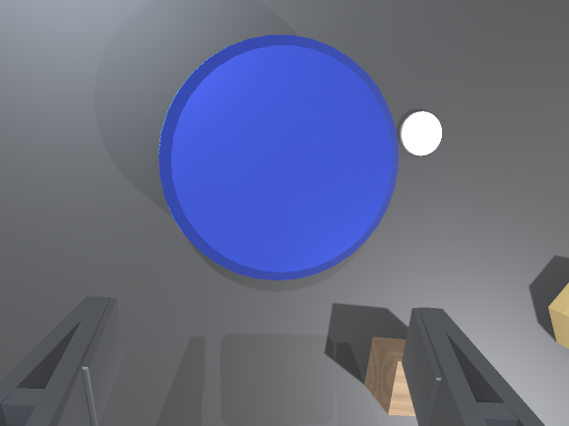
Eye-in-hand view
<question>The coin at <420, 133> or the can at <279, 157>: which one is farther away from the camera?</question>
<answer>the coin</answer>
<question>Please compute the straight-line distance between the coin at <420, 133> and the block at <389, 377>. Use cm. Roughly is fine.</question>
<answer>10 cm</answer>
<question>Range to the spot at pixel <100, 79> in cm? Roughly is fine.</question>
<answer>21 cm</answer>
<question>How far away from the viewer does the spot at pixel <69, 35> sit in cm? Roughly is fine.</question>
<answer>20 cm</answer>
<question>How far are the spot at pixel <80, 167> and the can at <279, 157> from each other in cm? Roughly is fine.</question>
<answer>8 cm</answer>
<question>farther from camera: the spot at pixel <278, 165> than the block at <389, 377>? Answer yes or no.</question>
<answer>no</answer>
